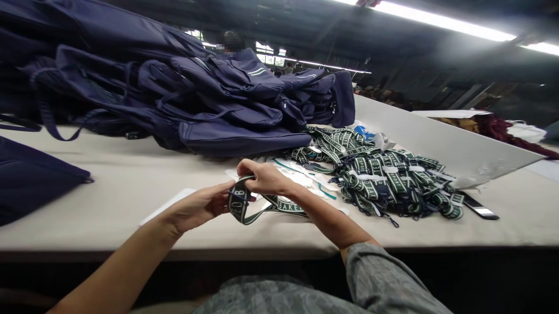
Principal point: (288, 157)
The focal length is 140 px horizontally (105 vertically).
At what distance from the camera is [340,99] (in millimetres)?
1048

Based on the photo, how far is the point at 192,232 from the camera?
0.382 metres

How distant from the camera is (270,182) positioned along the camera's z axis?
25.9 cm

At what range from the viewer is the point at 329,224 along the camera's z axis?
274 mm

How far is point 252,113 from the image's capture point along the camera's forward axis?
64.9 centimetres

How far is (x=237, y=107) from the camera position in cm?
62.6

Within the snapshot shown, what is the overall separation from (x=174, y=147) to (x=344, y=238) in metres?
0.765

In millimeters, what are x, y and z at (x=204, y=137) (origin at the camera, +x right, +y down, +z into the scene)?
(-281, -87, 456)

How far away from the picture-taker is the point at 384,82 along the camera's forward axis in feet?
22.652

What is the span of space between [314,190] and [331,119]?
0.914 m

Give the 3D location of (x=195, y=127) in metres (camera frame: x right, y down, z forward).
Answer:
(-0.335, -0.141, 0.488)

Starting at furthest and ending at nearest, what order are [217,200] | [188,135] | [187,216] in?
1. [188,135]
2. [217,200]
3. [187,216]

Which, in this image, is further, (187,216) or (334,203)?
(334,203)

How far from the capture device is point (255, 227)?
38.8 centimetres

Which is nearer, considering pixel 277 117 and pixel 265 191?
pixel 265 191

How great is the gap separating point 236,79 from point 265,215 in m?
0.745

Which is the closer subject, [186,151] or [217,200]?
[217,200]

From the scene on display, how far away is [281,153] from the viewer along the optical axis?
0.699m

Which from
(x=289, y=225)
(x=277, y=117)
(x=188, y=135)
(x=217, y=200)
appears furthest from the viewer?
(x=277, y=117)

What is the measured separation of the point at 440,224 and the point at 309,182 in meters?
0.513

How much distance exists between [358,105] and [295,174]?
1.217 meters

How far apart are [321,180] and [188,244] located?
484 mm

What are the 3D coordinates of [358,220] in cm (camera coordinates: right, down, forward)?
(23.3, 28.3, 46.1)
